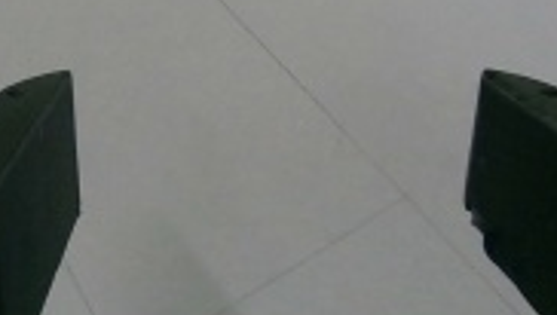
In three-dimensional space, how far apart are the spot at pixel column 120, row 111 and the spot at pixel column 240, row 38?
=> approximately 0.052 meters
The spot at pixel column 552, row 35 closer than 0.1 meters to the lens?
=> no
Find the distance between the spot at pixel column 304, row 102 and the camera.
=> approximately 0.220 meters
